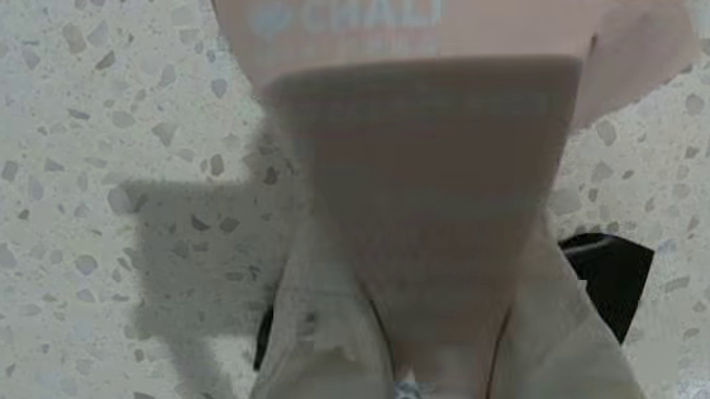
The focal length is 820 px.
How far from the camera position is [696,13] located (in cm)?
11.1

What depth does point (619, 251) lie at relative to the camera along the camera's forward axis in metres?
0.119

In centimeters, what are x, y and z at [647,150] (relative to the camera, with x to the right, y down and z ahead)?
(4.1, -0.7, 11.5)

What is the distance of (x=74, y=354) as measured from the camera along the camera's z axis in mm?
128

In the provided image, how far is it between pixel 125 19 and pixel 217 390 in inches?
2.28

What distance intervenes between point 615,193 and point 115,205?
2.88 inches

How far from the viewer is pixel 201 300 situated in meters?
0.124

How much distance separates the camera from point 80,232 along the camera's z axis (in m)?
0.122

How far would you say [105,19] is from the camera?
0.112 meters

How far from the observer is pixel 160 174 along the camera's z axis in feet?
0.389

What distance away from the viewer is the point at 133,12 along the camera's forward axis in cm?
11.1

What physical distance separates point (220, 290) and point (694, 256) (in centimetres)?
7.1

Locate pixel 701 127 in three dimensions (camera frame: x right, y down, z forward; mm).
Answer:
(48, -10, 114)
